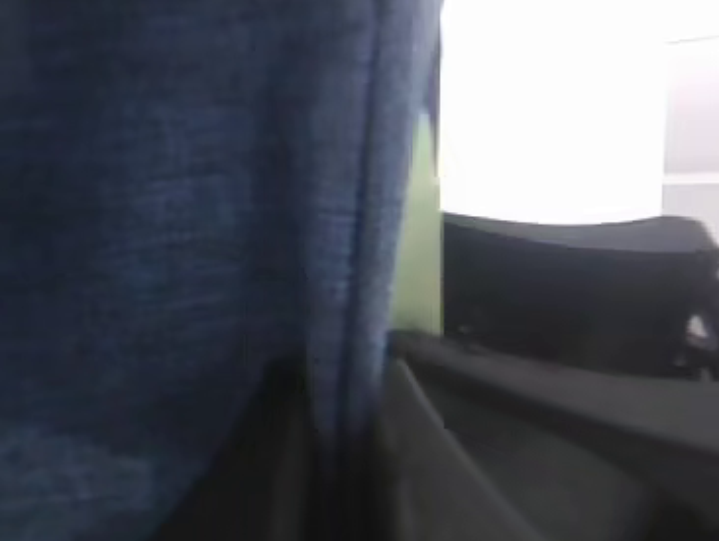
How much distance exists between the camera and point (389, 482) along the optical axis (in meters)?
0.09

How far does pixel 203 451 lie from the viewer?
0.384 ft

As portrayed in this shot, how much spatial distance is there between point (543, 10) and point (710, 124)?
1.564ft

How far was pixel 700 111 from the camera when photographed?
3.151 feet

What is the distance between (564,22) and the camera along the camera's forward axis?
24.01 inches

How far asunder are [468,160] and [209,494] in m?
0.44

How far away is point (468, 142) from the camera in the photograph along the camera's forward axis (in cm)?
52.0

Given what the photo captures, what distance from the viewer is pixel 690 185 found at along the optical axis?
1.15m

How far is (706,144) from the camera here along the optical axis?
1.05 meters

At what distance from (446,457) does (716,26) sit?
2.463 ft

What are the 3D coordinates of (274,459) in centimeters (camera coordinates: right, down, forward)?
(-0.8, 1.8, 9.4)

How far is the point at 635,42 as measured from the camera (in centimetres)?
70.3

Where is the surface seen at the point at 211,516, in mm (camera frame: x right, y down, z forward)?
(-13, 21, 84)

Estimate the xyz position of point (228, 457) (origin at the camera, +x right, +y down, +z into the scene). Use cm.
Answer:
(-1.3, 1.8, 9.5)

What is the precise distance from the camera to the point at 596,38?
649 mm
